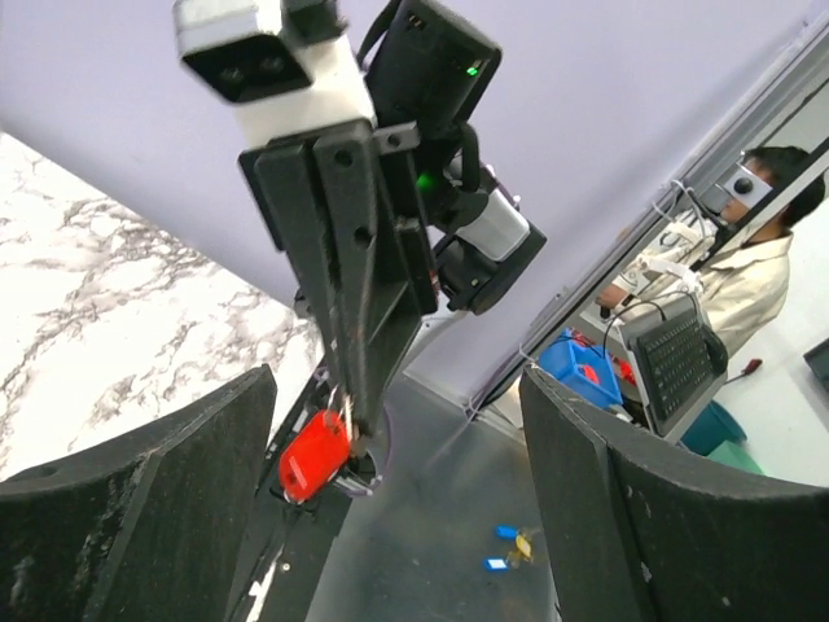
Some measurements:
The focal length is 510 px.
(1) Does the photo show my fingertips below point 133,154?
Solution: Yes.
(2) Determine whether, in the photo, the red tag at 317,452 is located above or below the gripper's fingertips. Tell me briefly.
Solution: In the photo, the red tag at 317,452 is below the gripper's fingertips.
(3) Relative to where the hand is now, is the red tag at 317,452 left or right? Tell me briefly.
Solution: I'm going with left.
